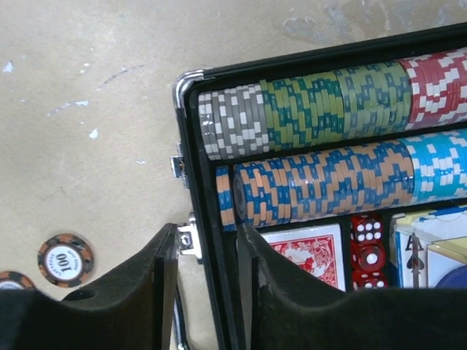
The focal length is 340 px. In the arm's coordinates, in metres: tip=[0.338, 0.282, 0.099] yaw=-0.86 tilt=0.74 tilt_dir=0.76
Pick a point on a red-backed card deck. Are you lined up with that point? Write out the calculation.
Red-backed card deck: pixel (308, 249)
Where the gripper would land if it went straight down: (212, 207)
Error right in the image: about 0.060 m
Error up in the image: about -0.030 m
Image right, in the arm's axes = (cos(yaw), sin(yaw)) = (cos(-0.86), sin(-0.86)) = (0.652, -0.758)
Image up, in the arm's axes = (-sin(yaw), cos(yaw)) = (0.758, 0.652)
Move = error right * image right + error up * image up = 0.060 * (0.652, -0.758) + (-0.030) * (0.758, 0.652) = (0.016, -0.065) m
New position = tip + move = (0.338, 0.282) + (0.016, -0.065) = (0.354, 0.217) m
Length of the move = sqrt(0.016^2 + (-0.065)^2) = 0.067 m
Lined up (within 0.02 m)? 0.067 >= 0.02, so no
